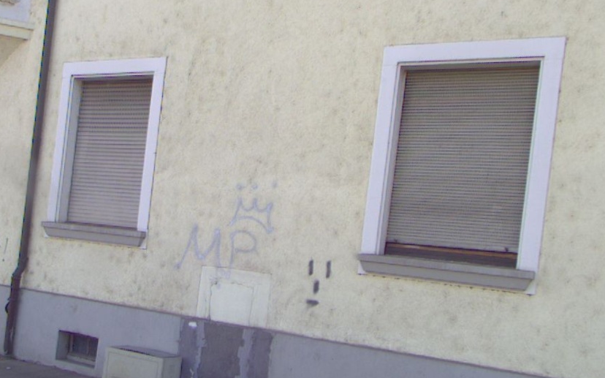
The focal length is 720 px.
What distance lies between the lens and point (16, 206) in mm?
8800

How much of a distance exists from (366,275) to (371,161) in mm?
1041

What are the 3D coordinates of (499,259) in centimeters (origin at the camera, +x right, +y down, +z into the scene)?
(172, 61, 673)

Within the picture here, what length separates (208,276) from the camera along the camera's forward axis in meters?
7.60

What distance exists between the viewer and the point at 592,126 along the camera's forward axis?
6.47 meters

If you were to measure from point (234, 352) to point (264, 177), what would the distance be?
1752mm

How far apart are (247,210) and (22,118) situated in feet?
11.5

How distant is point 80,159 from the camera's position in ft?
28.4

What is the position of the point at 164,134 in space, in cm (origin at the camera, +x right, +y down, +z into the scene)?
(-155, -59, 806)

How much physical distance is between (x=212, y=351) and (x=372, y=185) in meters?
2.30

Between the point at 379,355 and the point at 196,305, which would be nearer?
the point at 379,355

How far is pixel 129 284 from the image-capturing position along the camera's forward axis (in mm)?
7951

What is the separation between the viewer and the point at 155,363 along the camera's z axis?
23.3 feet

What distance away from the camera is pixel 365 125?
7.18 metres

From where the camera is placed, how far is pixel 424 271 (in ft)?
21.8

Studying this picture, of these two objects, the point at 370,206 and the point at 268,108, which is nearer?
the point at 370,206

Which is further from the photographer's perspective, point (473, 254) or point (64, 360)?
point (64, 360)

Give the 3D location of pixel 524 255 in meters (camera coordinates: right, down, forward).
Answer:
(1.86, 0.56, 6.47)

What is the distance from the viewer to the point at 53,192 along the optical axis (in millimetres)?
8570

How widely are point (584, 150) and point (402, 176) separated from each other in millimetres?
1529

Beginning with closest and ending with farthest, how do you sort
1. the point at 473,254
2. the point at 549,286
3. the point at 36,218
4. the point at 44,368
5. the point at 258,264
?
the point at 549,286
the point at 473,254
the point at 258,264
the point at 44,368
the point at 36,218

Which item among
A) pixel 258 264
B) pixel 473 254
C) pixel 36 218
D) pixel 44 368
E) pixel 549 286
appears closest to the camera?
pixel 549 286

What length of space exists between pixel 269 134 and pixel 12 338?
4.01 m
